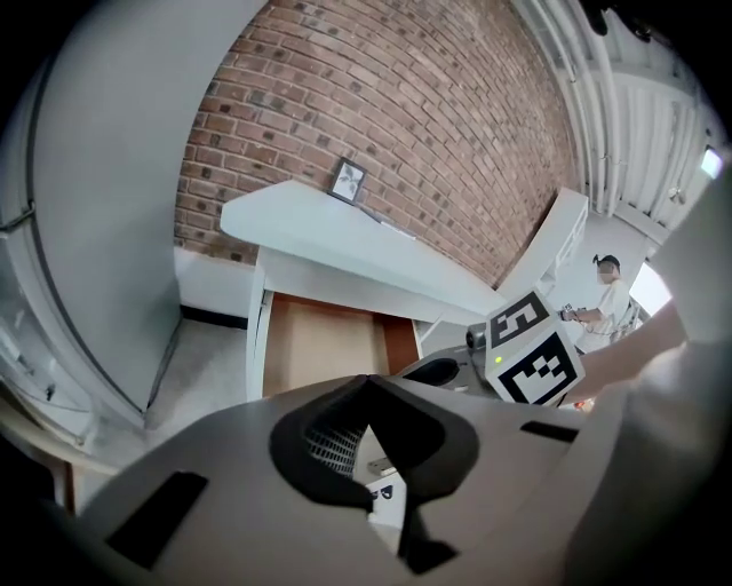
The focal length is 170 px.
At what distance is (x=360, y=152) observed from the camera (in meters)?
0.53

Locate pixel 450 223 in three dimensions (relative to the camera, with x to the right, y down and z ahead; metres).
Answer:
(0.463, -0.380, 0.841)

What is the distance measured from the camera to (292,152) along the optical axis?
468 mm

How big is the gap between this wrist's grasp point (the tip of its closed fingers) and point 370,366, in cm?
28.1

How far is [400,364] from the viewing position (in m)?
0.36

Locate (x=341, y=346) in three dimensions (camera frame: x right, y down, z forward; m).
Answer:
(-0.048, 0.110, 0.354)

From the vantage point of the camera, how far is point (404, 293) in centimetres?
24.9

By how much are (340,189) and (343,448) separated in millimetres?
672

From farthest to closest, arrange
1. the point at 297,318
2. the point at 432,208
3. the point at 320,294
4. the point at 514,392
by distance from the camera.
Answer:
the point at 432,208
the point at 297,318
the point at 320,294
the point at 514,392

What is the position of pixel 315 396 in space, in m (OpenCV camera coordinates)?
(-0.025, 0.052, 0.079)

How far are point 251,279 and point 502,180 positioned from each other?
1430 mm

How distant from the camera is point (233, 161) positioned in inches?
16.37

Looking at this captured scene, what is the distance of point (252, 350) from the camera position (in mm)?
223

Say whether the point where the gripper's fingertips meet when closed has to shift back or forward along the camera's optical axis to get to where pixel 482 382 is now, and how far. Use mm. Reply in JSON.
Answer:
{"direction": "forward", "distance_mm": 21}

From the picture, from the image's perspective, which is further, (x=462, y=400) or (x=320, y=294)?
(x=320, y=294)

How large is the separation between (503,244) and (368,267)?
4.811 feet

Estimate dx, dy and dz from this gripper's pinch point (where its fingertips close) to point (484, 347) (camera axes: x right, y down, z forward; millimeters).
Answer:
(114, 1, 41)

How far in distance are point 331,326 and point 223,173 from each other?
2.095 feet

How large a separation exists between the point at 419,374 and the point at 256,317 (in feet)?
0.72

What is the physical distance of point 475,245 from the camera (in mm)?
999

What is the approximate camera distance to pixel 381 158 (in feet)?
1.85

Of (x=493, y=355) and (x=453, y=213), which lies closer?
(x=493, y=355)

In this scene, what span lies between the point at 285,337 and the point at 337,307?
0.13m

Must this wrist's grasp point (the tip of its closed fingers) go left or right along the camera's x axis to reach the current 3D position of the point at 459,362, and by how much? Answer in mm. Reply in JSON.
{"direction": "right", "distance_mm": 99}

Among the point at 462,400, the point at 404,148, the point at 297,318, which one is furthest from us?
the point at 404,148

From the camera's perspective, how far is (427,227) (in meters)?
0.82
